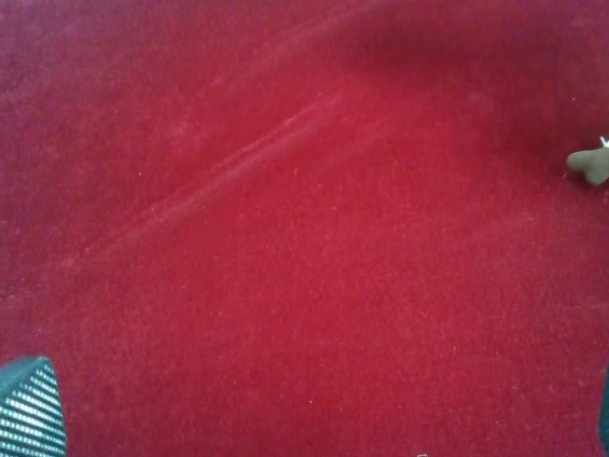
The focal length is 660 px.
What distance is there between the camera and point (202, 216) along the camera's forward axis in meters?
0.440

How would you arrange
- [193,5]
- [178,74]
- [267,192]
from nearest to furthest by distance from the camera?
[267,192] < [178,74] < [193,5]

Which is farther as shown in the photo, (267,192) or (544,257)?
(267,192)

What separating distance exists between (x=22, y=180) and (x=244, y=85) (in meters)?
0.174

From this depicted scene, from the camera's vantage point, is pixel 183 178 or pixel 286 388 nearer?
pixel 286 388

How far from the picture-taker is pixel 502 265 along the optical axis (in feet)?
1.354

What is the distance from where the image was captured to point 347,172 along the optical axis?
458mm

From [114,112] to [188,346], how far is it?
0.203m

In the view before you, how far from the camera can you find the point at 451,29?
1.771 feet

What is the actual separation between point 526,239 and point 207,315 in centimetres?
20.8

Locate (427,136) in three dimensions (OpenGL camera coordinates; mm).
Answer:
(89, 66, -475)

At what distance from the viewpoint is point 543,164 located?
458 millimetres

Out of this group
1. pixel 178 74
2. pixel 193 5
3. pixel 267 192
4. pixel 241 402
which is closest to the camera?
pixel 241 402

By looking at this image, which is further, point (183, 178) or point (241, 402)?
point (183, 178)

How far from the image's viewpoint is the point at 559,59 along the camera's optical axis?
516 millimetres

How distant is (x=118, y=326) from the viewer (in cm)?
39.5

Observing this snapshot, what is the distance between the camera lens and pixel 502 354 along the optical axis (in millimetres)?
379

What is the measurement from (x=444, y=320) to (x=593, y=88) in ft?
0.767

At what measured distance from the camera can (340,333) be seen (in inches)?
15.30

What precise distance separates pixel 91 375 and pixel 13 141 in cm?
19.9

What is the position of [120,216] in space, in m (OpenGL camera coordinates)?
(-0.123, 0.008, -0.441)

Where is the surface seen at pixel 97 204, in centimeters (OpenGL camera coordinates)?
(-13.9, 1.6, -44.8)

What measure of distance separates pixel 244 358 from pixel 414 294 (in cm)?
11.0
